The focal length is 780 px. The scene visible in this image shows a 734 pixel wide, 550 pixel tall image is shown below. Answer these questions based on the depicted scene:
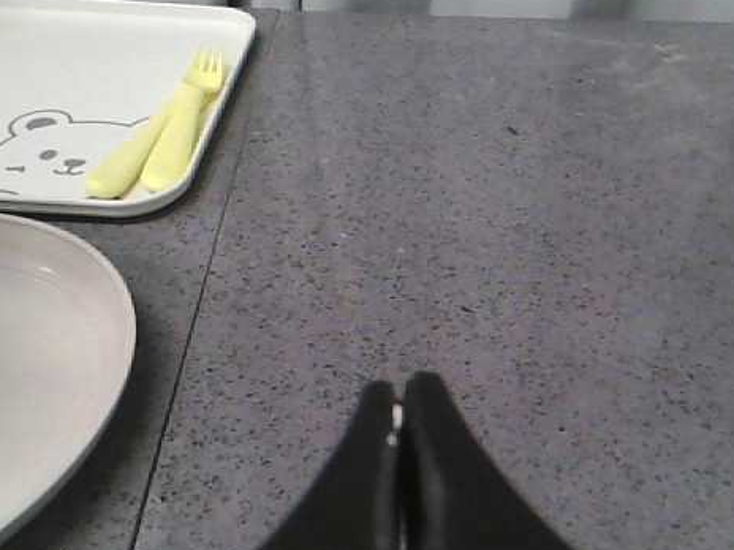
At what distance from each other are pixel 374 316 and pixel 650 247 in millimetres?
158

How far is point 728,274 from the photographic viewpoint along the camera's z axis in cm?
39.2

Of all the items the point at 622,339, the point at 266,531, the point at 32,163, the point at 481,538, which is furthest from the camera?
the point at 32,163

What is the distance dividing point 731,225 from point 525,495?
0.735 feet

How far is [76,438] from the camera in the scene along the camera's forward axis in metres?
0.299

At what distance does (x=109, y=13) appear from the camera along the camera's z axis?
0.606 meters

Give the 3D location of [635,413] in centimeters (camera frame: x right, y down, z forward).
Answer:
(11.0, 5.7, 32.2)

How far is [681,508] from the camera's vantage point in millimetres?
288

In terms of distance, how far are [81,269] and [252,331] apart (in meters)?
0.080

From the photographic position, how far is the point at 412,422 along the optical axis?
9.8 cm

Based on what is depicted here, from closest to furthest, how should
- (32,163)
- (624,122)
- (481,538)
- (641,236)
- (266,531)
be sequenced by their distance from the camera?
(481,538), (266,531), (641,236), (32,163), (624,122)

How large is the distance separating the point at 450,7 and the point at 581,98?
18.7 centimetres

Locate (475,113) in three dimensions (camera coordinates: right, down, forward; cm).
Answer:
(7.3, -11.0, 52.0)

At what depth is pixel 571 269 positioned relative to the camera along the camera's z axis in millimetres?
392

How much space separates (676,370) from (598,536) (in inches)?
3.76

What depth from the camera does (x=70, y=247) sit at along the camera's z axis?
1.164ft

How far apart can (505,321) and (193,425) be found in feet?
0.477

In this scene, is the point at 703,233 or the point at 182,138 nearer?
the point at 703,233

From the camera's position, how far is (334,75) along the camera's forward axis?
21.92 inches

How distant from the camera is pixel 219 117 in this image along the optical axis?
47.3 cm

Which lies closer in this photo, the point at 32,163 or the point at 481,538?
the point at 481,538

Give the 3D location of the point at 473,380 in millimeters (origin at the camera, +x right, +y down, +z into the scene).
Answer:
(46, 45, 334)

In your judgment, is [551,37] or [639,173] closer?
[639,173]
